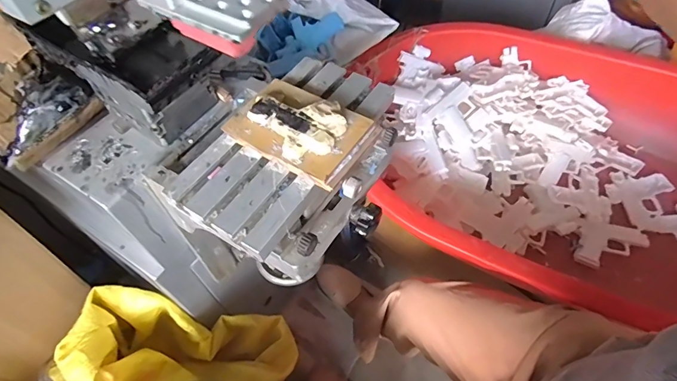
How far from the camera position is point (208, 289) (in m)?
0.72

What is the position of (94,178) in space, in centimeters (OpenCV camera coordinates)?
(-28.8, -1.4, 47.3)

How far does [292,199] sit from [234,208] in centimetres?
5.3

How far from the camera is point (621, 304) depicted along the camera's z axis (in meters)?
0.57

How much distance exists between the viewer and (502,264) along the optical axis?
0.60m

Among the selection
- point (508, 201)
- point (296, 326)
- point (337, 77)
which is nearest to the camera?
point (337, 77)

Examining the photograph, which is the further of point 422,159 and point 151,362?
point 422,159

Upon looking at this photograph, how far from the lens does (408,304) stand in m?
0.66

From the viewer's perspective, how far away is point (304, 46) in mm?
874

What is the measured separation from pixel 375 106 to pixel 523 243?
0.51 metres

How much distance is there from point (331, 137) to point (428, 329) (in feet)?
1.29

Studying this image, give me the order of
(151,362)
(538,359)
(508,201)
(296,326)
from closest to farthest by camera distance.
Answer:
(538,359) → (151,362) → (508,201) → (296,326)

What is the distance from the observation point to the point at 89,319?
59.4 cm

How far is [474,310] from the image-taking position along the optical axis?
1.951 feet

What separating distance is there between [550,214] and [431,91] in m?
0.35

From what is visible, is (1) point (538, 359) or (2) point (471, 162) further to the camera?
(2) point (471, 162)

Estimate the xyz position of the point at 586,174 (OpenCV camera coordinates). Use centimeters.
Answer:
(54.0, -3.6, 87.2)

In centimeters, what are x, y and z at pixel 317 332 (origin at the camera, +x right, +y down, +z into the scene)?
(-5.5, 37.7, 106.1)

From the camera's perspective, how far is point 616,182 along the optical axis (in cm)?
86.4

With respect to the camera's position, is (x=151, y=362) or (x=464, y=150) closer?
(x=151, y=362)

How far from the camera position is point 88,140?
20.06 inches

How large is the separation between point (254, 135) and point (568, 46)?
2.603ft

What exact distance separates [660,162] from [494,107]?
406mm
